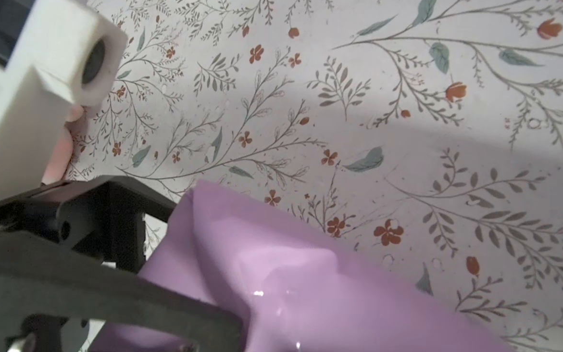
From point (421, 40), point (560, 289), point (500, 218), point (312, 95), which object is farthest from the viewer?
point (312, 95)

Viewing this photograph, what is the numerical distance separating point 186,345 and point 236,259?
0.105 feet

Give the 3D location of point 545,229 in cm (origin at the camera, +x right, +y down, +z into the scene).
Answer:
(14.0, 2.8, 18.4)

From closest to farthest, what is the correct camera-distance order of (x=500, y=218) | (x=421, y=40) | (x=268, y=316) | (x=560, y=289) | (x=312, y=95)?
(x=268, y=316) → (x=560, y=289) → (x=500, y=218) → (x=421, y=40) → (x=312, y=95)

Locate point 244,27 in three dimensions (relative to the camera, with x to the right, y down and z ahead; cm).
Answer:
(-3.8, -13.7, 33.7)

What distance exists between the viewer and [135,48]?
0.426m

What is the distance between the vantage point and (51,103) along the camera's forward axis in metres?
0.120

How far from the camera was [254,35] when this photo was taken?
0.327m

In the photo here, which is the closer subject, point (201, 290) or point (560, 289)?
point (201, 290)

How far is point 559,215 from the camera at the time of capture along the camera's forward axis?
0.183m

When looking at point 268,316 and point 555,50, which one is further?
point 555,50

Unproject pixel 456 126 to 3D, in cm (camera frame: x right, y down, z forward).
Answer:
(10.9, -2.8, 22.0)

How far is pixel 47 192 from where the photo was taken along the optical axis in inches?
5.25

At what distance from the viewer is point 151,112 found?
1.231 feet

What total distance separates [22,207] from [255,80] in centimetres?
23.0

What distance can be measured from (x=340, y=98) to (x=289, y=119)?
0.044 meters

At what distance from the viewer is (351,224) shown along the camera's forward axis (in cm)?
23.2

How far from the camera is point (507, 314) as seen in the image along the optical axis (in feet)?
0.590

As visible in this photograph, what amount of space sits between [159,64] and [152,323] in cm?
35.9

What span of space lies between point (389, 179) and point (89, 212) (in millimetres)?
185

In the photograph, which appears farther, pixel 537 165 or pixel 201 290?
pixel 537 165

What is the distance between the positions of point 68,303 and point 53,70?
7.3cm

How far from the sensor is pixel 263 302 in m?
0.104
